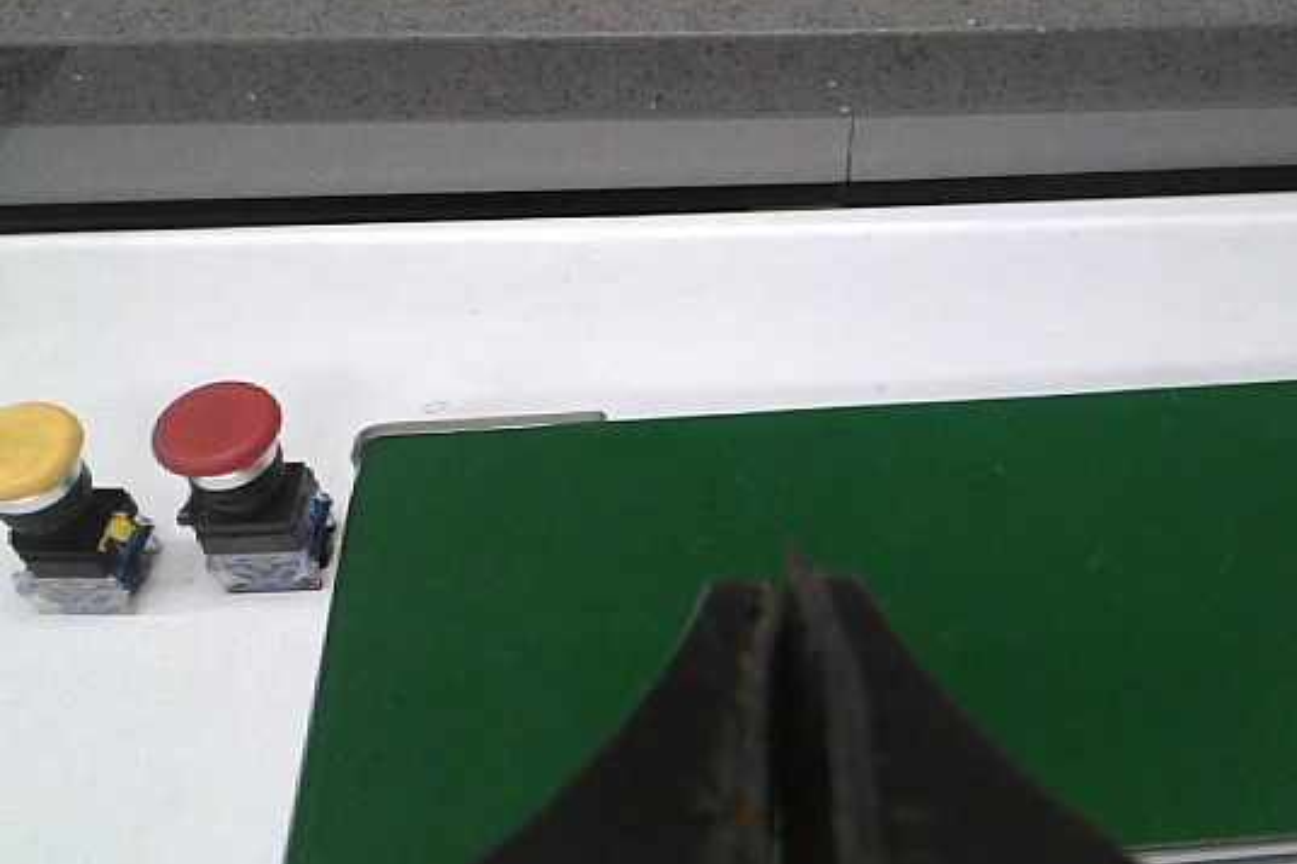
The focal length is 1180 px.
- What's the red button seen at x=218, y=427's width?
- 3.6 centimeters or so.
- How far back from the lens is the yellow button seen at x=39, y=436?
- 36.6 centimeters, roughly.
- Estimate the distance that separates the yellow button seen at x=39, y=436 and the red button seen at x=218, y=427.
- Around 5.3 centimeters, point to point.
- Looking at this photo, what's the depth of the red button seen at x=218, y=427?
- I'd estimate 37.0 centimeters.
